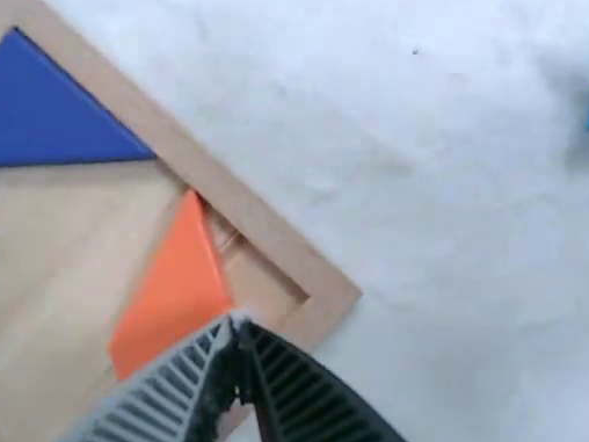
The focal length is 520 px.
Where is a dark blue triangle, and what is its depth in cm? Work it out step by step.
Position in the image: (26, 114)
Endpoints: (22, 32), (29, 165)
Size in pixels = sqrt((29 - 22)^2 + (165 - 32)^2) = 133 px
Physical size ≈ 3.5 cm
Distance from the camera = focal length * physical size / size in pixels = 520 * 3.5 / 133 = 13.7 cm
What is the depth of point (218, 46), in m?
0.138
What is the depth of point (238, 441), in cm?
14.6
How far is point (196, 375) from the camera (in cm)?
10.4
